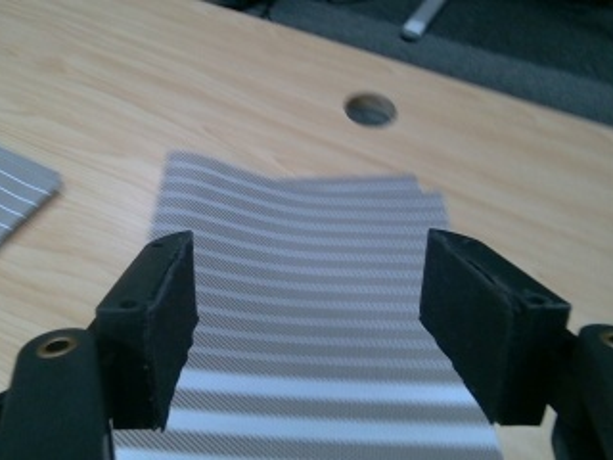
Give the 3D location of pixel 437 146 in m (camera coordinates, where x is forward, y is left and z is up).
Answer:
(0.383, -0.116, 0.075)

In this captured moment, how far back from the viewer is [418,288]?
0.990ft

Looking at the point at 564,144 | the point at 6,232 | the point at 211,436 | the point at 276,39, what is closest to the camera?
the point at 211,436

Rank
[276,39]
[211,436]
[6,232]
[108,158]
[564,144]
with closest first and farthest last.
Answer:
[211,436] → [6,232] → [108,158] → [564,144] → [276,39]

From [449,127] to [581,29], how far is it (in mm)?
1720

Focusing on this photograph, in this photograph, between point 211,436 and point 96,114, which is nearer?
point 211,436

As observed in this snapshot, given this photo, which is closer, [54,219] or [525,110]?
[54,219]

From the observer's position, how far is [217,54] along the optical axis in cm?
43.7

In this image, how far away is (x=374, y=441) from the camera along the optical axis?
0.24 m

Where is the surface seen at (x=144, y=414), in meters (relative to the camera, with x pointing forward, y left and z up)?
(0.067, 0.027, -0.031)

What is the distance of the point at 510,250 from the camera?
32.6 cm

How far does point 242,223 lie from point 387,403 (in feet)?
0.53

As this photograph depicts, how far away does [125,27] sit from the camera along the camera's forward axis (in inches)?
17.90

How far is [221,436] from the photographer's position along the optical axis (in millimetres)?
238

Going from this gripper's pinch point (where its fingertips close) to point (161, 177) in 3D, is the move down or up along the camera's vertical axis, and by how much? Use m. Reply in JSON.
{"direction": "up", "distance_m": 0.050}

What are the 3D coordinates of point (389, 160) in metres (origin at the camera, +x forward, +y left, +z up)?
(0.369, -0.071, 0.061)

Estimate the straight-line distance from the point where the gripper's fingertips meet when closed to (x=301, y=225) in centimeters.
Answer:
21.1

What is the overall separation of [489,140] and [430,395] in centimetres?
24.2

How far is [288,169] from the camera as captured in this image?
1.164ft

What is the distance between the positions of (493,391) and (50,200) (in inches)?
13.54

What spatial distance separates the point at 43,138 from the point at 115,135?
0.07 m

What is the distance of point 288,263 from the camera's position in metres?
0.30

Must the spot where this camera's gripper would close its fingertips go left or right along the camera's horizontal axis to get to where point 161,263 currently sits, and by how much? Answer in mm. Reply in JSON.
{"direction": "left", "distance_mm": 28}

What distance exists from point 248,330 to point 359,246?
4.12 inches

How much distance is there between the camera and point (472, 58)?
5.058ft

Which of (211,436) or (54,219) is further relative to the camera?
(54,219)

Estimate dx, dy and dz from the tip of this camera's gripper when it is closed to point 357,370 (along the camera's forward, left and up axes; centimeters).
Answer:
(15.3, -3.2, -8.2)
